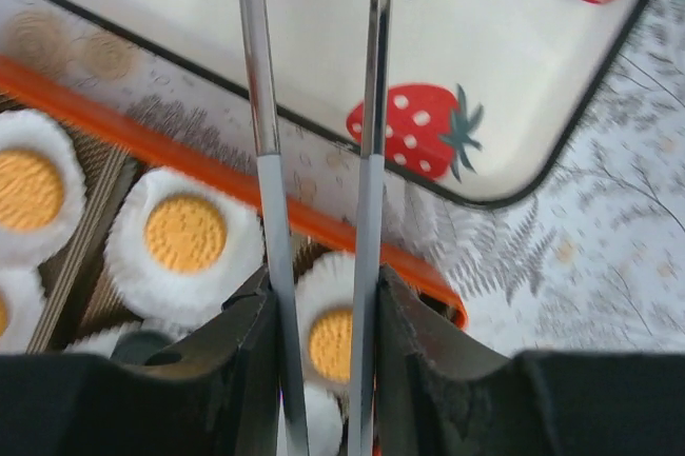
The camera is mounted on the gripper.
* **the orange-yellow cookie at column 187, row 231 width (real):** 4.8 cm
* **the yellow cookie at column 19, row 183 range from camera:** 26.5 cm
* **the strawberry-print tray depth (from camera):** 27.6 cm
